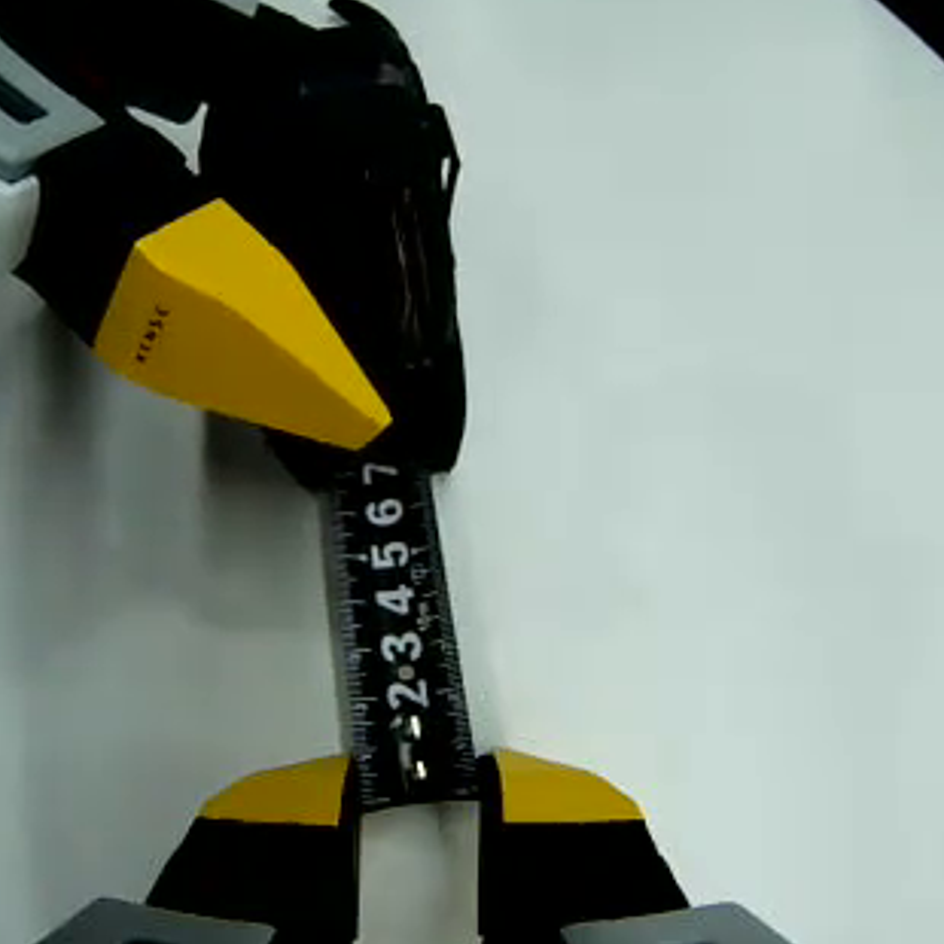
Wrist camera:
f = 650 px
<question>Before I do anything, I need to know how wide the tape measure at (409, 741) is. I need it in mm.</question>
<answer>24 mm.</answer>
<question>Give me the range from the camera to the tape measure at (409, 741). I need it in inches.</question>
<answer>4.3 in.</answer>
